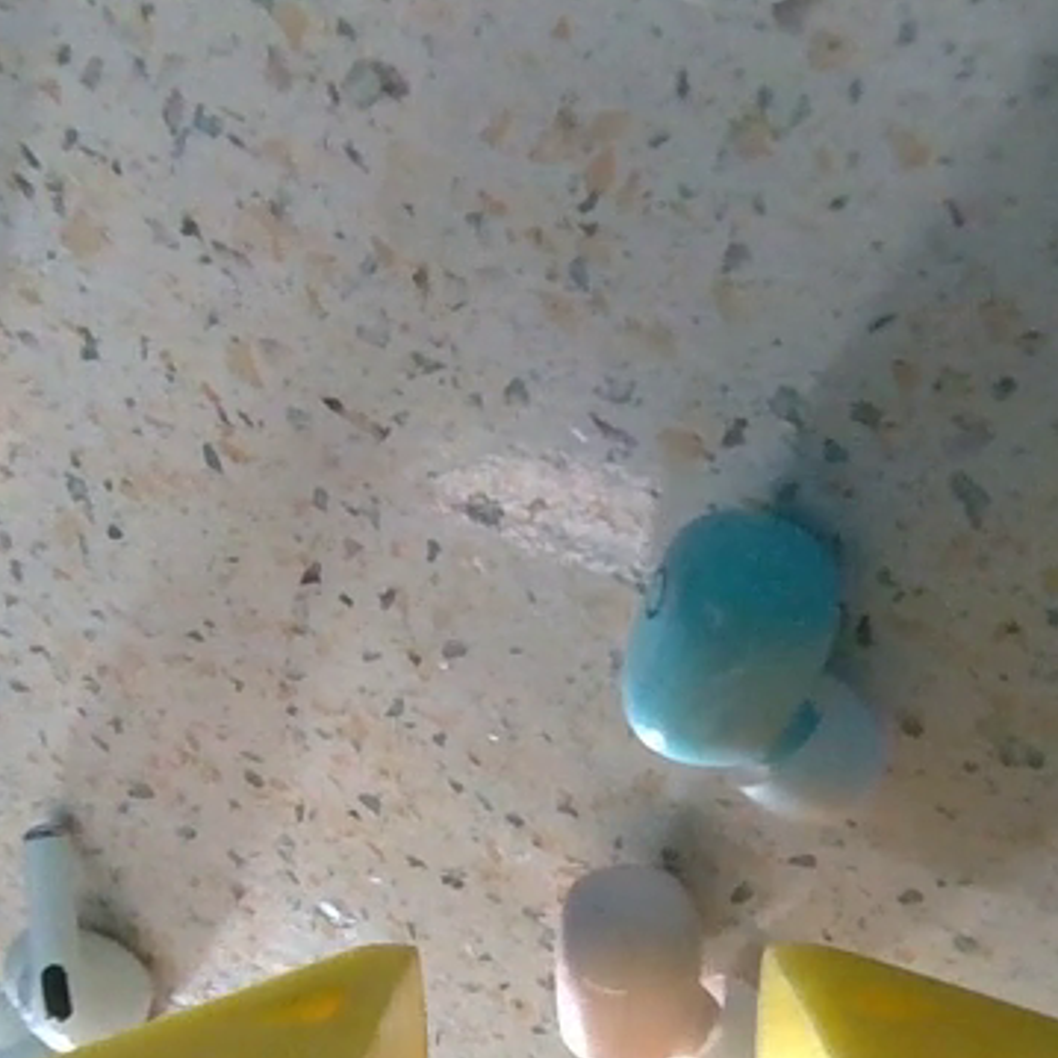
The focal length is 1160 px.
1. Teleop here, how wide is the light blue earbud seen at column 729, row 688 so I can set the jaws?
0.017m
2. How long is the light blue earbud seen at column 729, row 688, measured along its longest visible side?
0.024m
